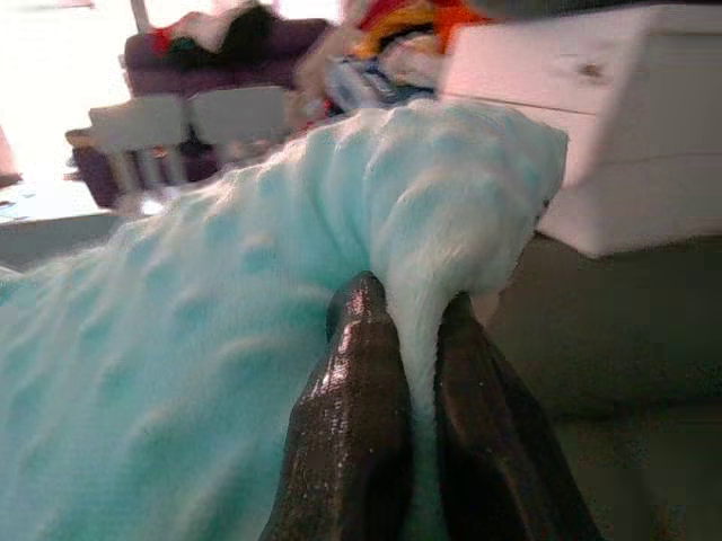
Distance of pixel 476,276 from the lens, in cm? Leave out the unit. 7.6
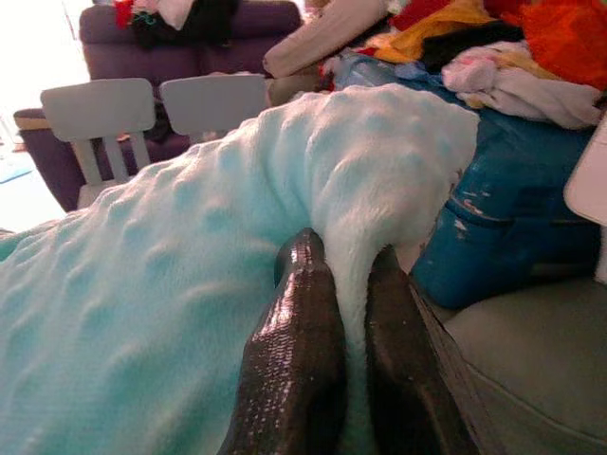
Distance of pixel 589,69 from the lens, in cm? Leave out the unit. 60.8
